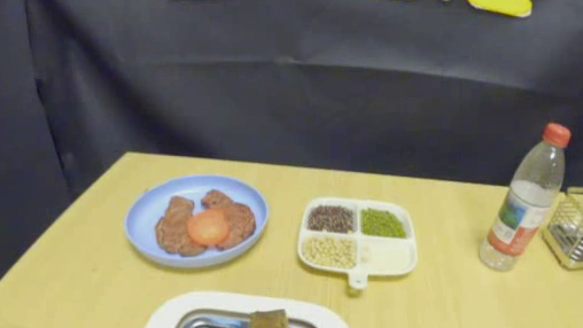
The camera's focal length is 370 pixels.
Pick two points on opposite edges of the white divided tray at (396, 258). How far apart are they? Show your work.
Physical size ≈ 16.0 cm
Edges: (298, 244), (416, 244)
Size in the image = 416 - 298 = 118 px
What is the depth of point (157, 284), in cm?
41.1
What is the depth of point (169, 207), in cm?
52.6
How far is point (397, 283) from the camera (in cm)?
43.1
